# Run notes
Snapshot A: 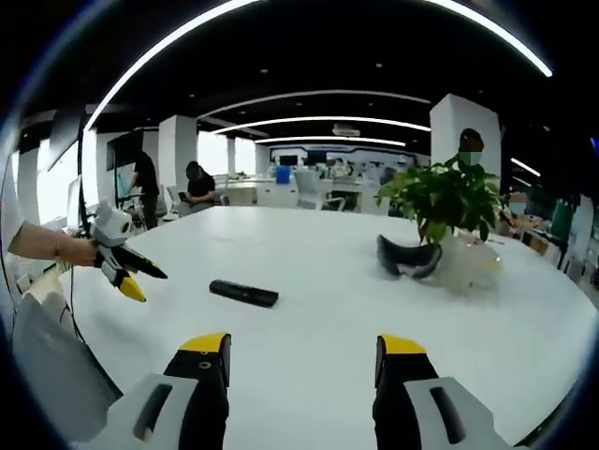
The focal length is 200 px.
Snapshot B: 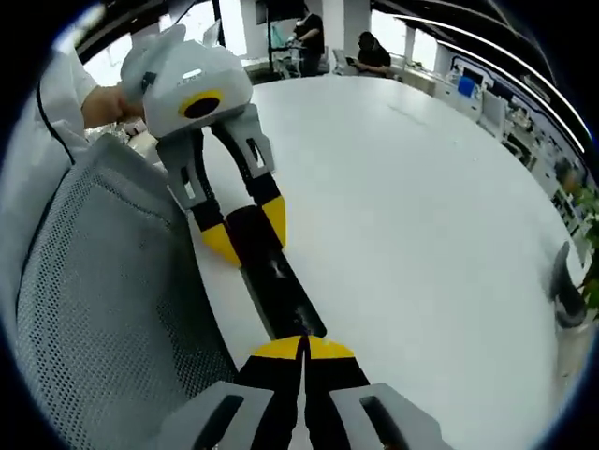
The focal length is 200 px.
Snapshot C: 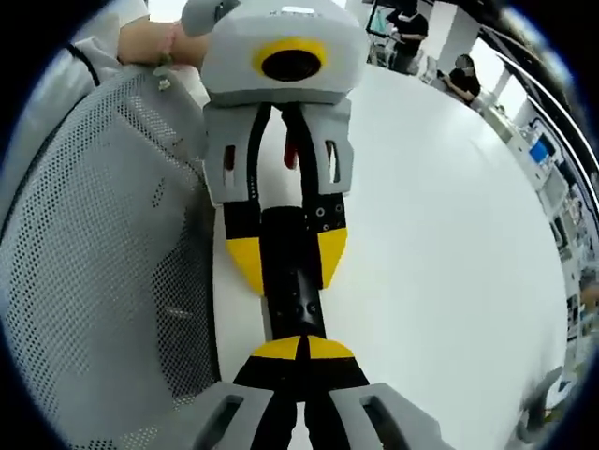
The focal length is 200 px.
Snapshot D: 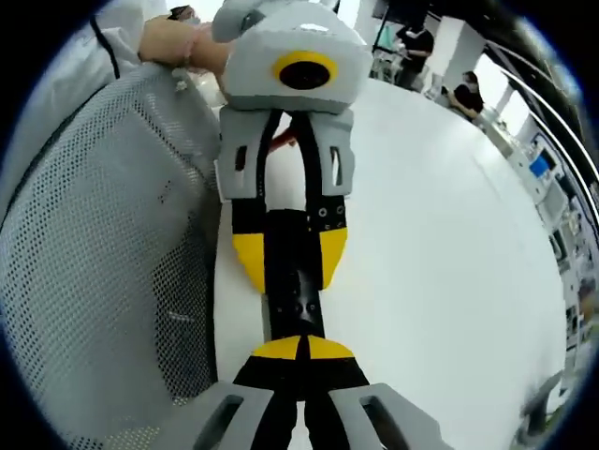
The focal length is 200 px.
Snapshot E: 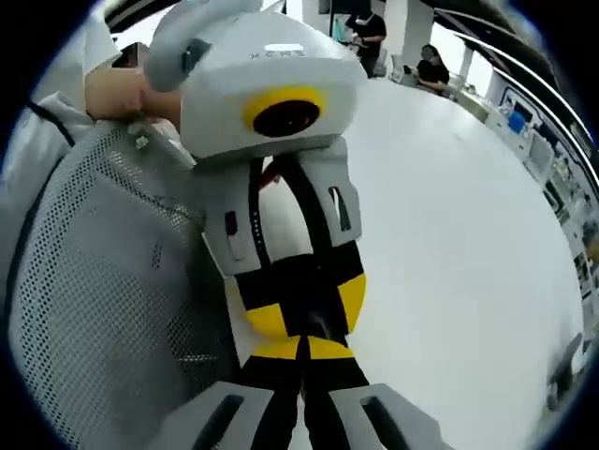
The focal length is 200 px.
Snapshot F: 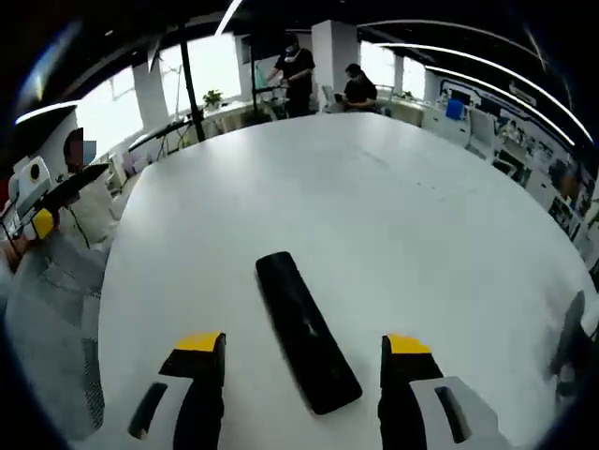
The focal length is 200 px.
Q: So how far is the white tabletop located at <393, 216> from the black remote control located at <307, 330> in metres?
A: 0.19 m
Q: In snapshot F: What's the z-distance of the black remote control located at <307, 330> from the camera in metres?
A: 0.13 m
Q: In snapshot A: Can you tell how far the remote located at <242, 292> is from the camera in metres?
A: 0.35 m
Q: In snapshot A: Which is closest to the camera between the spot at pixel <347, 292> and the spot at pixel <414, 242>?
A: the spot at pixel <347, 292>
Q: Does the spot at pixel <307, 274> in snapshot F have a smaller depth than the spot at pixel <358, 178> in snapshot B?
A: yep
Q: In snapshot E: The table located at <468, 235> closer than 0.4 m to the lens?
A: yep
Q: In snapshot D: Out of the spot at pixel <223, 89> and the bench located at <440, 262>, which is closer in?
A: the spot at pixel <223, 89>
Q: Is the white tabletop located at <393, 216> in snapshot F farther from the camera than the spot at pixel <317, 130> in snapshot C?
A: yep
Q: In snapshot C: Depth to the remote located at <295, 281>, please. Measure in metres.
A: 0.13 m
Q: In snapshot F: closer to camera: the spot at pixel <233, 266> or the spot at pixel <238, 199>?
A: the spot at pixel <233, 266>
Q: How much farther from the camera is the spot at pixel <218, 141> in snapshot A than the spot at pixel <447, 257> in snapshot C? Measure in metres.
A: 4.48 m
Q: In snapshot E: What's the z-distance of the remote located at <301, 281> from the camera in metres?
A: 0.14 m
